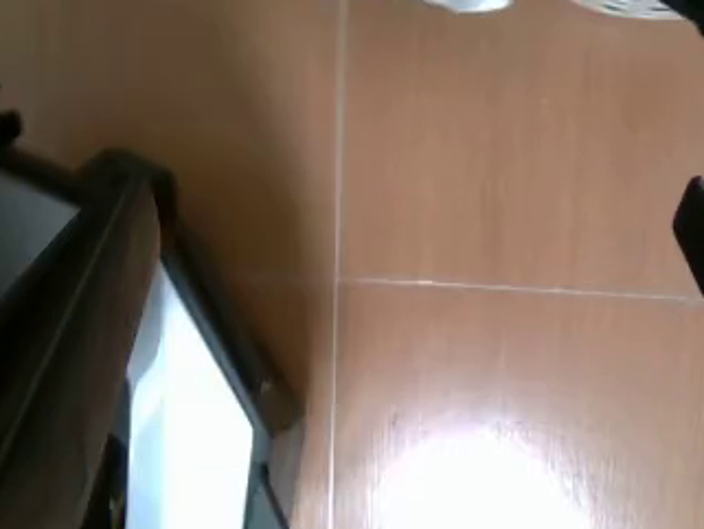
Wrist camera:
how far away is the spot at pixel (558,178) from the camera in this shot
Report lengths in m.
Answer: approximately 0.670 m
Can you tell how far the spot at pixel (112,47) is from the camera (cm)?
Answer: approximately 73.1 cm
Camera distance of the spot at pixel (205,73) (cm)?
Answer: approximately 71.7 cm
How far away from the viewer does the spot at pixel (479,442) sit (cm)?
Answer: approximately 72.4 cm
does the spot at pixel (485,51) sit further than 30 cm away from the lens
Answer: yes
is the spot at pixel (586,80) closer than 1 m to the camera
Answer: yes
